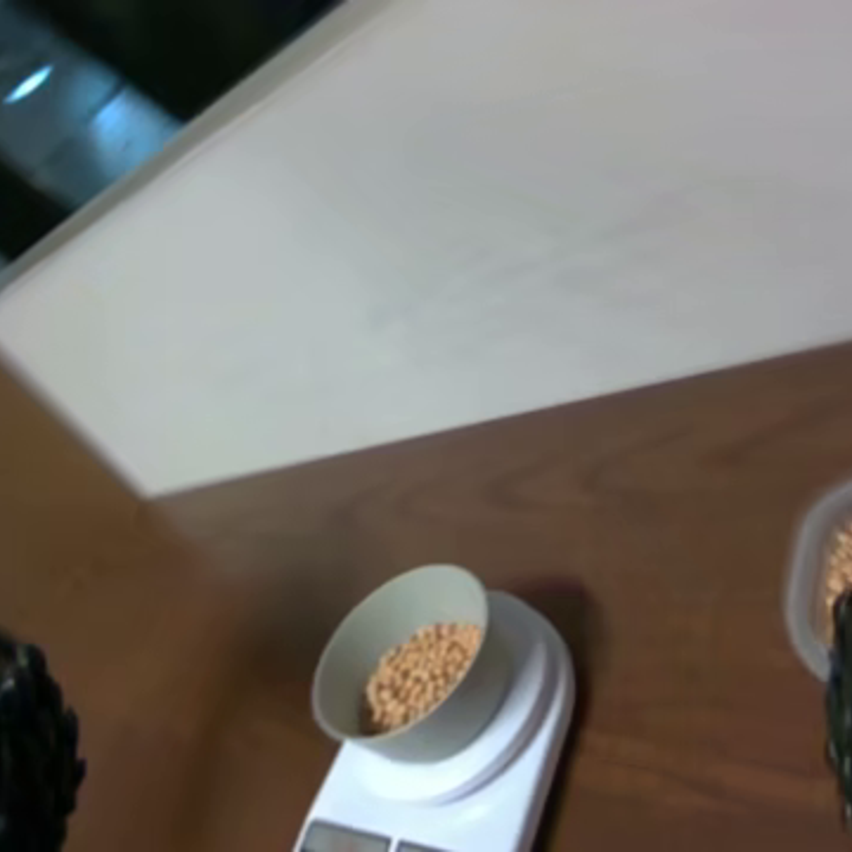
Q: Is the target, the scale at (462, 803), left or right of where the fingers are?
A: Right.
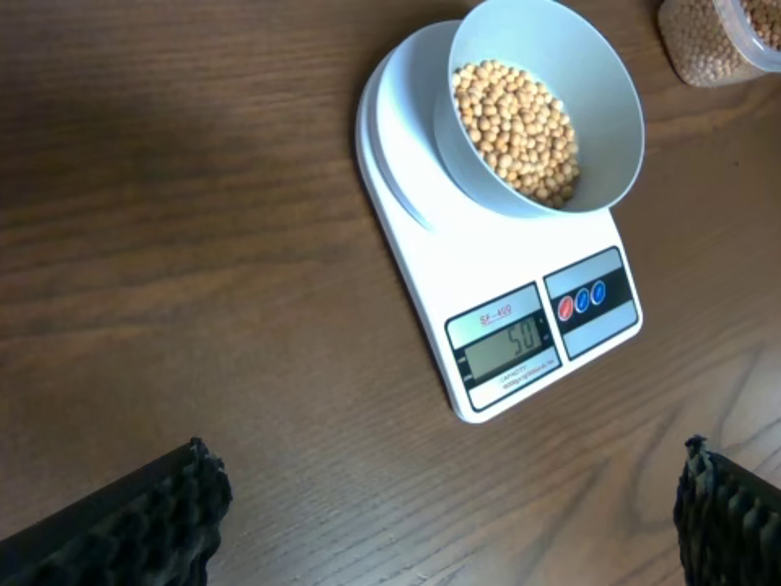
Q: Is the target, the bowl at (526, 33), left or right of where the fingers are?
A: Right.
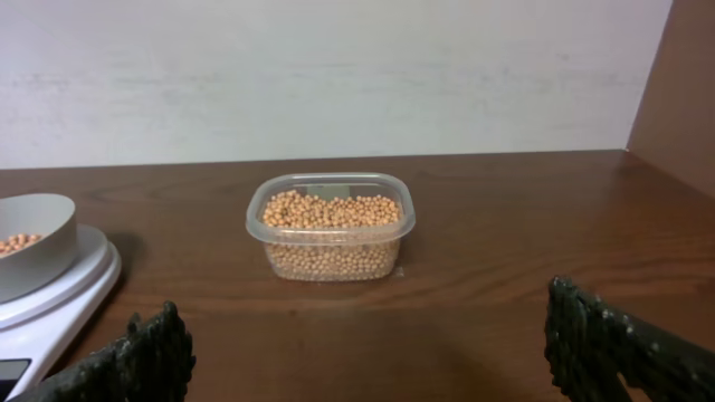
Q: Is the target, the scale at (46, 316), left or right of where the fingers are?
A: Left.
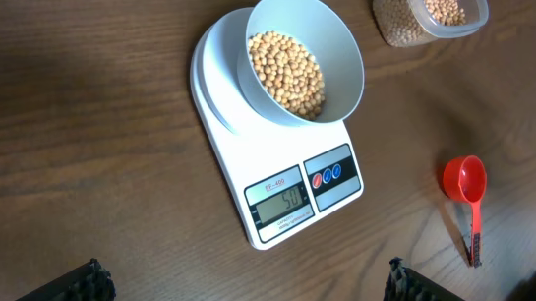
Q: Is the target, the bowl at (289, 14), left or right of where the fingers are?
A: Right.
